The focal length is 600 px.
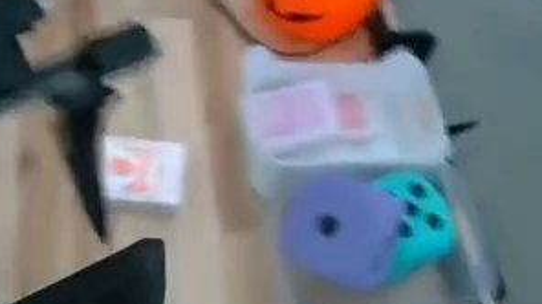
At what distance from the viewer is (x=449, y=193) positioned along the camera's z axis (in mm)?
569

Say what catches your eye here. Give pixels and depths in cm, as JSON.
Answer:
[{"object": "teal die", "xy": [418, 222], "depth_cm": 52.7}, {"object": "purple die", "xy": [337, 233], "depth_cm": 45.4}]

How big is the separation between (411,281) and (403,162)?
0.119m

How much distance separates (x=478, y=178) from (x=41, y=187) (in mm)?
1530

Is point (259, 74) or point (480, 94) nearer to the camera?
point (259, 74)

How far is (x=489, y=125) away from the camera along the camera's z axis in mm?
1953

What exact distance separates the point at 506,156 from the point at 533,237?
288mm

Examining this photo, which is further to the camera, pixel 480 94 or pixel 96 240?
pixel 480 94

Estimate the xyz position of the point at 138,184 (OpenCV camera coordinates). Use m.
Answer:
(-0.121, 0.030, 0.563)

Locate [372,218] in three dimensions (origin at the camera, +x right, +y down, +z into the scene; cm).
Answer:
(7.8, 5.1, 44.8)

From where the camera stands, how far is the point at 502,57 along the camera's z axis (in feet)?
7.051

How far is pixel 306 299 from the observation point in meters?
0.554

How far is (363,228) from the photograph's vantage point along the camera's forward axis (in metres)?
0.448

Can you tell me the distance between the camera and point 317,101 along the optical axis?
0.634m

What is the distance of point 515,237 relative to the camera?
1.739 meters

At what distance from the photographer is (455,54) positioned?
2.099 m

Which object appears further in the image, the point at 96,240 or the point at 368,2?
the point at 368,2

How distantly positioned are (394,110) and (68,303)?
0.613m
